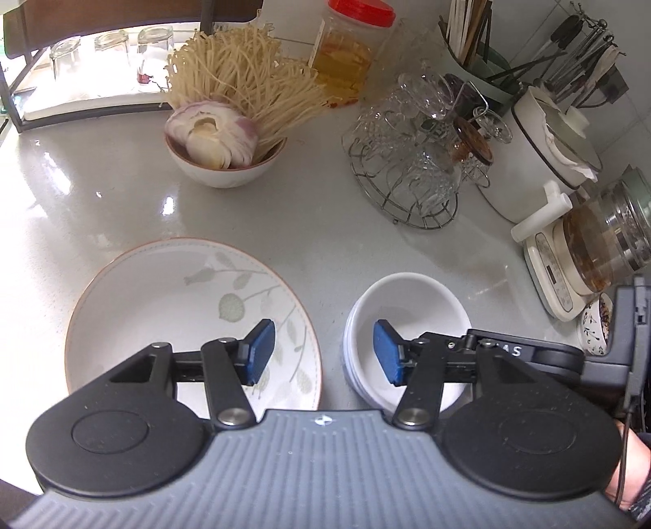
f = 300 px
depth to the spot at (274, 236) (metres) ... 0.300
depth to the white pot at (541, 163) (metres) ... 0.342
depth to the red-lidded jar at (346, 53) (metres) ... 0.355
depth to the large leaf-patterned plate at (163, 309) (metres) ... 0.219
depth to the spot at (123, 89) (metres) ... 0.292
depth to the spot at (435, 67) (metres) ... 0.366
